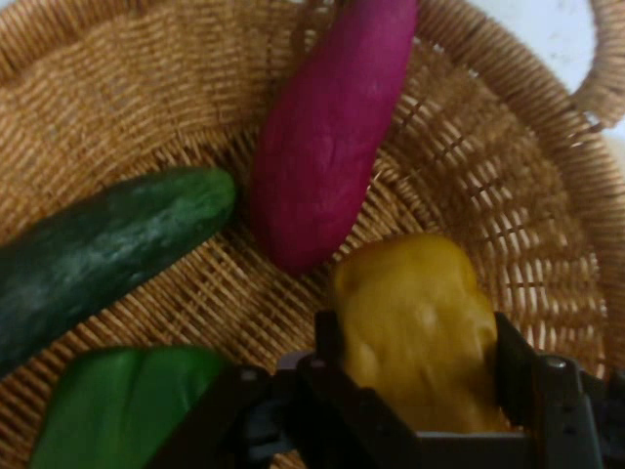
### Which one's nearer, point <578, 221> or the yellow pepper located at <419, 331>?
The yellow pepper located at <419, 331> sits closer.

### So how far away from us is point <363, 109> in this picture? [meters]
The depth is 0.202 meters.

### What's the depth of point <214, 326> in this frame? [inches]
Somewhere near 9.8 inches.

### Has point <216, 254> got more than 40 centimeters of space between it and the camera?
No.

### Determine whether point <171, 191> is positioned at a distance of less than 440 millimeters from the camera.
Yes.

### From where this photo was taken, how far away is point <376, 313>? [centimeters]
About 16.4 centimeters from the camera.

